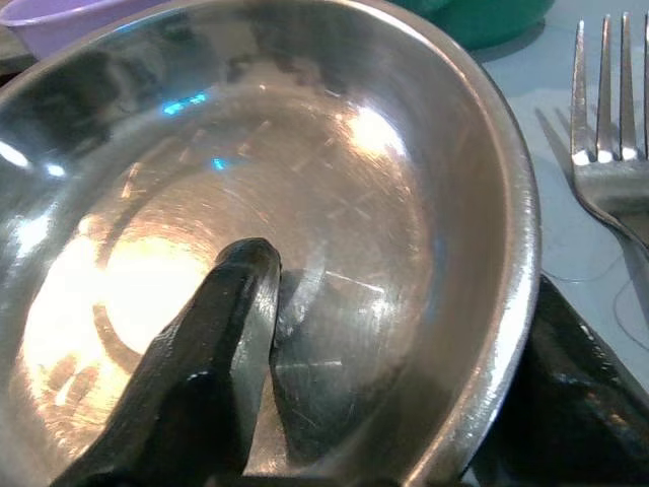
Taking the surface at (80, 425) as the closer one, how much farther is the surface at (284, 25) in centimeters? about 2.3 cm
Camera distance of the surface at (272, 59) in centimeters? about 13.8 cm
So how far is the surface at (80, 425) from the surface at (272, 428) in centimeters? about 5.3 cm
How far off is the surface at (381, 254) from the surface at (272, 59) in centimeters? about 7.8 cm
